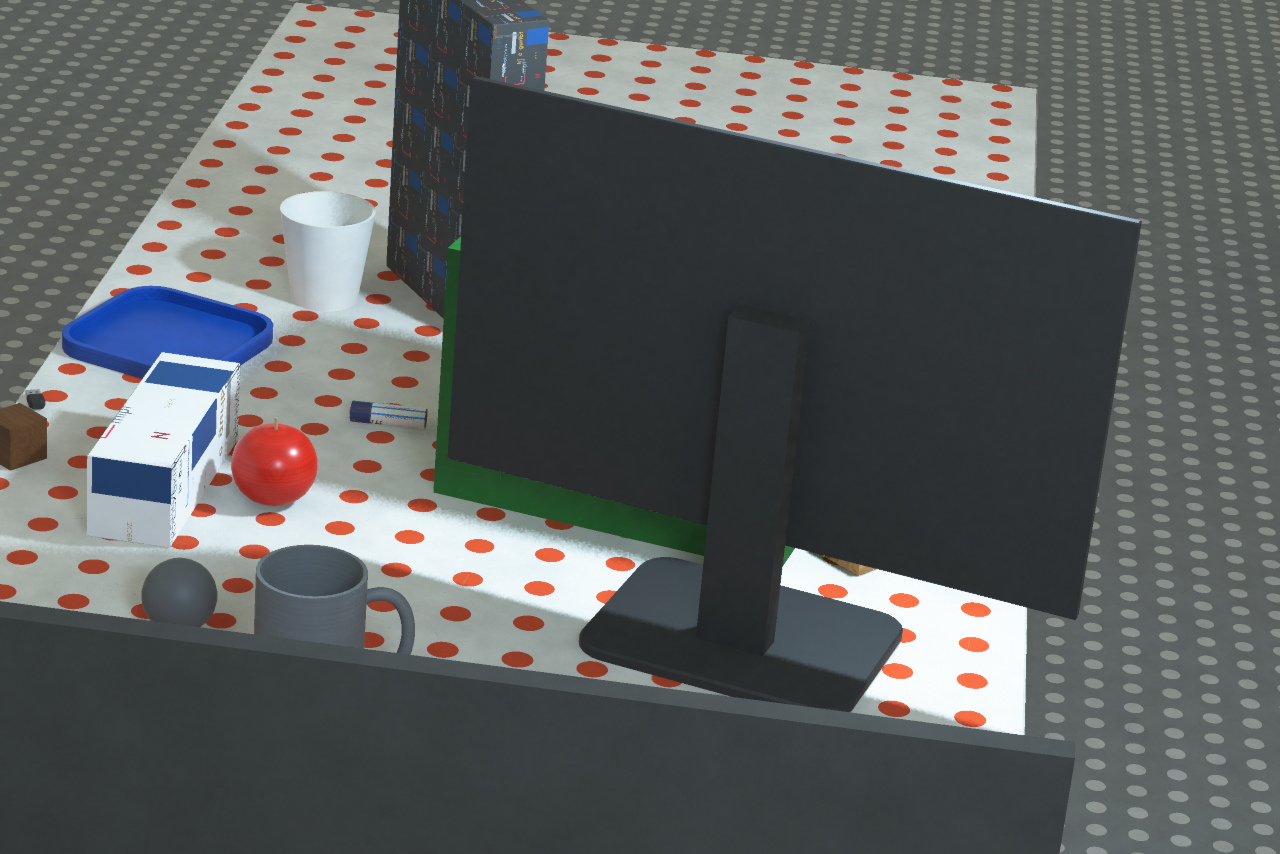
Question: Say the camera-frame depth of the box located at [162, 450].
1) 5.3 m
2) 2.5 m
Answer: 2

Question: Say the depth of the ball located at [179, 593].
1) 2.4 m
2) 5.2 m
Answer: 1

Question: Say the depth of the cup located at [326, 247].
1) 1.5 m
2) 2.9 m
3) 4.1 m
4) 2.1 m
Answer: 2

